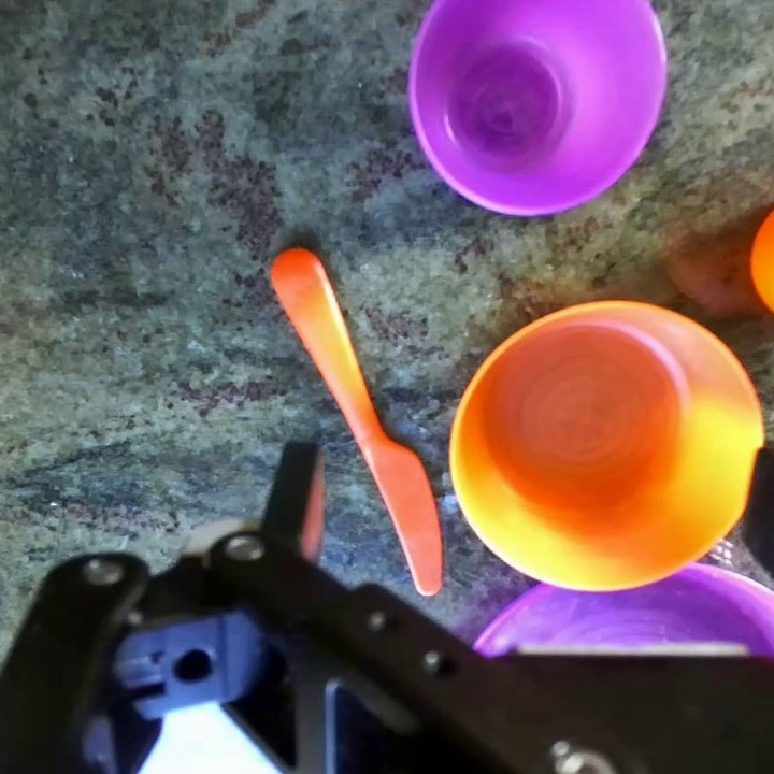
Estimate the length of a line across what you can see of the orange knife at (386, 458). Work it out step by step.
Physical span ≈ 16.7 cm
Edges: (288, 250), (442, 576)
Span in the image = √((442 − 288)² + (576 − 250)²) = 361 px
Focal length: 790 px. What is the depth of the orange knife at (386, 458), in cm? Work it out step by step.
Depth = focal length × physical span ÷ span in the image = 790 × 16.7 ÷ 361 = 36.5 cm
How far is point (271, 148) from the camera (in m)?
0.326
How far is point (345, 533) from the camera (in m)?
0.373
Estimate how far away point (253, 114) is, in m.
0.322
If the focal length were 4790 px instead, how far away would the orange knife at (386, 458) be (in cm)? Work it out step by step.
Depth = focal length × physical span ÷ span in the image = 4790 × 16.7 ÷ 361 = 221.6 cm
